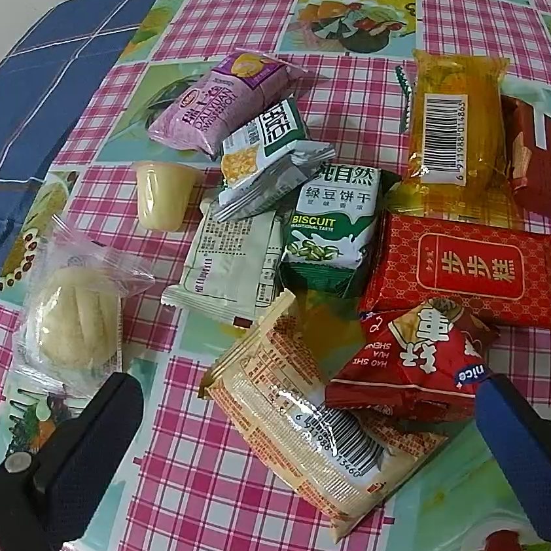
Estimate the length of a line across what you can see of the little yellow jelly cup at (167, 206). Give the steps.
Physical size ≈ 4.0 cm
Endpoints: (167, 232), (169, 162)
Apparent size = sqrt((169 - 167)^2 + (232 - 162)^2) = 70 px
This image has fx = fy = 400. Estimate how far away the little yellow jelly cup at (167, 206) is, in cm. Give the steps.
Distance = focal length * physical size / apparent size = 400 * 4.0 / 70 = 22.9 cm
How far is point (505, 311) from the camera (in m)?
0.18
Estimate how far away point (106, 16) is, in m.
0.40
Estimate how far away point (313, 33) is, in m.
0.31
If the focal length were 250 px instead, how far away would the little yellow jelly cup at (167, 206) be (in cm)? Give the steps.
Distance = focal length * physical size / apparent size = 250 * 4.0 / 70 = 14.3 cm
